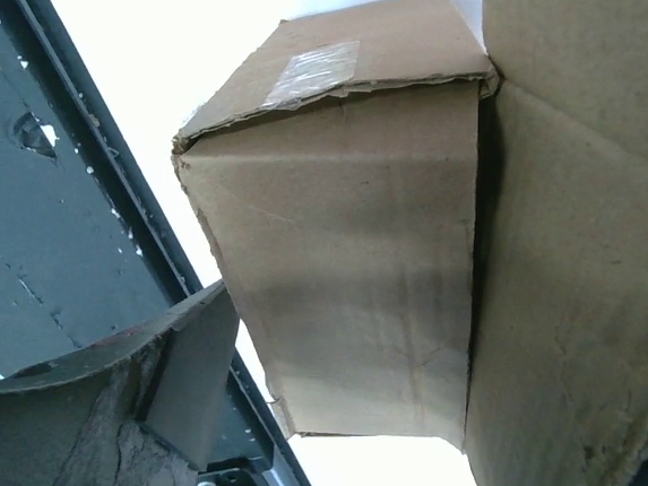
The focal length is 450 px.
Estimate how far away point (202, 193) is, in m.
0.089
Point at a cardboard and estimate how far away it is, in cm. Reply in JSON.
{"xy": [328, 165], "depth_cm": 8.2}
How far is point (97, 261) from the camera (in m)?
0.222
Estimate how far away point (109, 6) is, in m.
0.165
